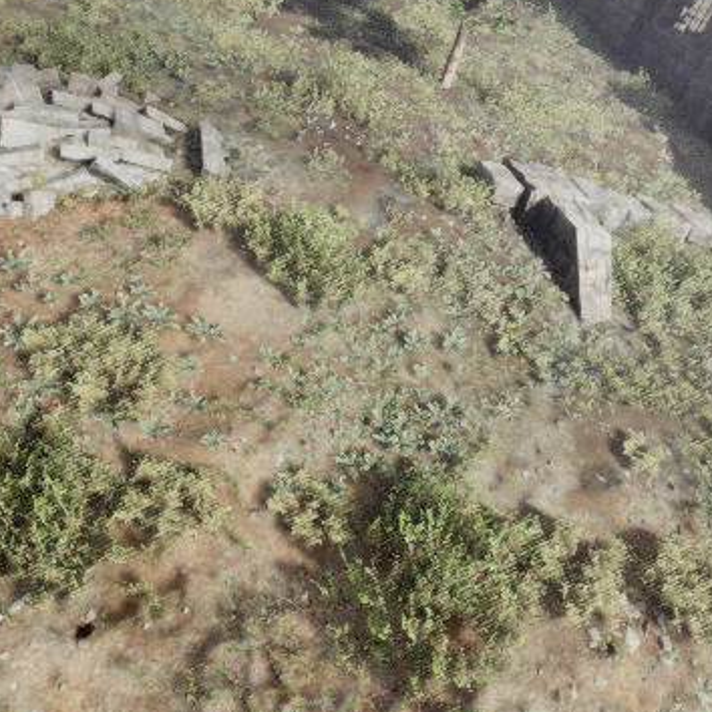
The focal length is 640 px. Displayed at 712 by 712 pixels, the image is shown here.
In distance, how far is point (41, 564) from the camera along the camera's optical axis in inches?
193

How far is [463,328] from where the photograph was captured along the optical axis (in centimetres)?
858

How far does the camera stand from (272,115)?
10.6 metres

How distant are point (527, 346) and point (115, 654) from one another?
595cm

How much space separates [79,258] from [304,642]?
15.4 feet

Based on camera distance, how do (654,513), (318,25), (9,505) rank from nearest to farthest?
1. (9,505)
2. (654,513)
3. (318,25)

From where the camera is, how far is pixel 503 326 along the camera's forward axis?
8764 millimetres

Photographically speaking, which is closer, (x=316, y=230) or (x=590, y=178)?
(x=316, y=230)

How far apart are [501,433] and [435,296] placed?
2.14 m

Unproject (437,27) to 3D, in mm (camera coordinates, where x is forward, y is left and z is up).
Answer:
(16607, -2199, 8789)

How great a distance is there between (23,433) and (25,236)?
2.74 metres

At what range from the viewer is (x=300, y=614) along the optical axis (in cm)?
558

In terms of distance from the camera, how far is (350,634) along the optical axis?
5.55 m

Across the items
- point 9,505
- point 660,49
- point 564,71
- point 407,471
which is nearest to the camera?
point 9,505

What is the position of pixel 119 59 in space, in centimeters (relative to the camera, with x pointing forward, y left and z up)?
(1095, 397, 505)

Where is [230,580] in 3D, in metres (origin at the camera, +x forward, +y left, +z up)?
(5.42, 1.00, -1.81)

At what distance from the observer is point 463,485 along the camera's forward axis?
275 inches

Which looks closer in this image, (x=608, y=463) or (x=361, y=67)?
(x=608, y=463)

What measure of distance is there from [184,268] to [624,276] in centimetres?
728

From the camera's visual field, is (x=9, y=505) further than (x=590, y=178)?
No

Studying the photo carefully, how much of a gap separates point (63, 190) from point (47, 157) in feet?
1.90

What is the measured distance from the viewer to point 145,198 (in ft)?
27.9

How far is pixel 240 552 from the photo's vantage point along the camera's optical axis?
572cm
